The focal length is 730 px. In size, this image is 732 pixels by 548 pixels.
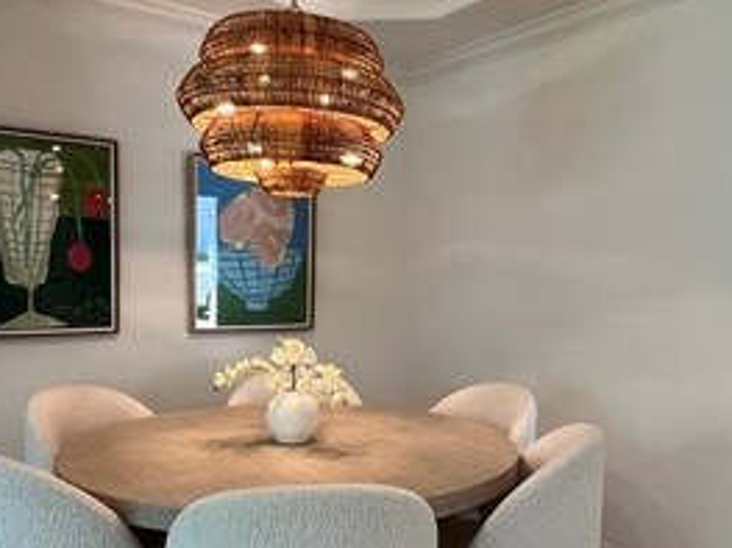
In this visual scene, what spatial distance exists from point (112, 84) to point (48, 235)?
775mm

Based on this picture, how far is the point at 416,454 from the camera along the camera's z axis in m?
2.23

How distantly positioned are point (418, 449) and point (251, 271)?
1910mm

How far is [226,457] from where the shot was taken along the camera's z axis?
7.20ft

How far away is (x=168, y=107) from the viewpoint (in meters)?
3.70

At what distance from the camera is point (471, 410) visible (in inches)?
119

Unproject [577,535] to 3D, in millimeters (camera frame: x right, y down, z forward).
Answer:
(589, 730, 1931)

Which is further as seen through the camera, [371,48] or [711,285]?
[711,285]

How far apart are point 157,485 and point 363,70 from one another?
4.17 feet

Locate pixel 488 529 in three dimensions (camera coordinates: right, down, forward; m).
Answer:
(0.33, 0.68, 1.86)

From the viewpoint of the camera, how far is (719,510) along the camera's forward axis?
2813mm

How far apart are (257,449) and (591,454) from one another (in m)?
1.04

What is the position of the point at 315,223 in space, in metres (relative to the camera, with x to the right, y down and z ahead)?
(-0.27, -0.26, 4.20)

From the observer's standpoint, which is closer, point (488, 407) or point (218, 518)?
point (218, 518)

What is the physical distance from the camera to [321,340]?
4233 millimetres

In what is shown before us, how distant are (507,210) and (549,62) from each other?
750mm

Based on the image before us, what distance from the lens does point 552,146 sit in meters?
3.61

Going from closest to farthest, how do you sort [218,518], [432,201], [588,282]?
[218,518], [588,282], [432,201]

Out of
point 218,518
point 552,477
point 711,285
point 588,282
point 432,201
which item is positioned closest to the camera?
point 218,518

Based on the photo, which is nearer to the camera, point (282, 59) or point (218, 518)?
point (218, 518)

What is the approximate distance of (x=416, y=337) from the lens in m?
4.42

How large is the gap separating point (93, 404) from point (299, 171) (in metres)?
1.34

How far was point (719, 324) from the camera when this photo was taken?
285cm
